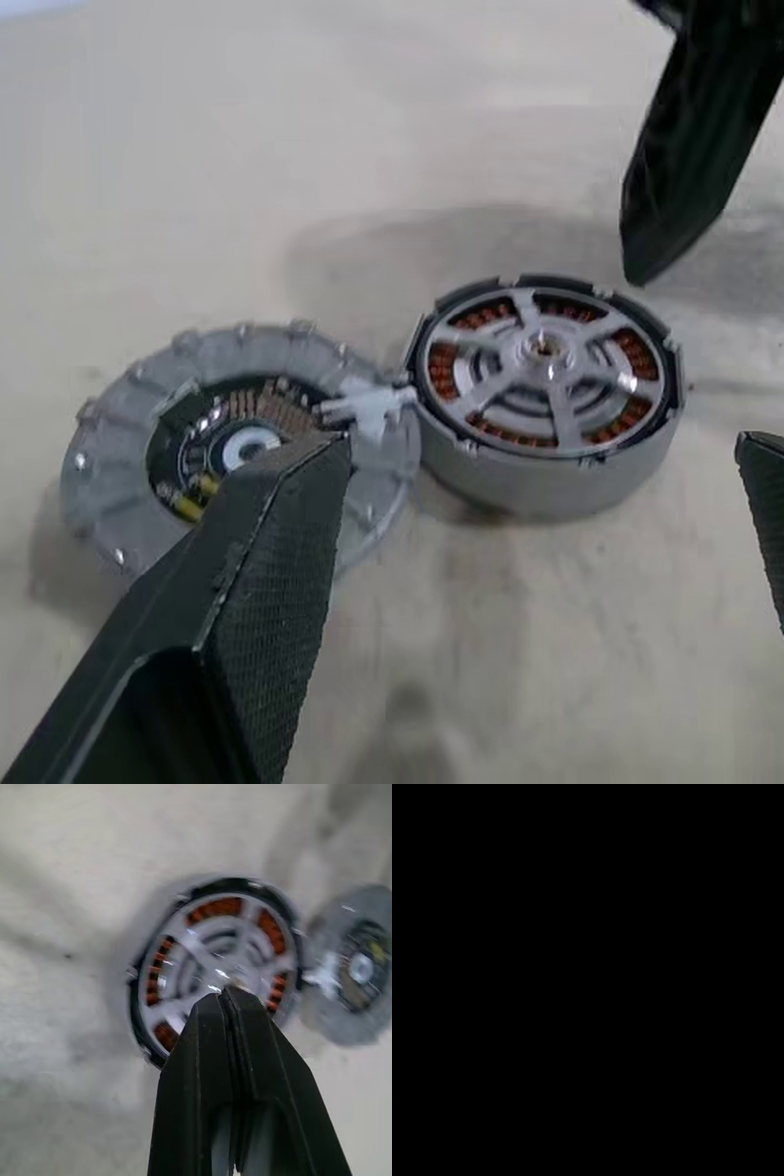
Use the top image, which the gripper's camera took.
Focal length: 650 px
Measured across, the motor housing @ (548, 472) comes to 8cm.
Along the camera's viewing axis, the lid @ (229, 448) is 16cm out.
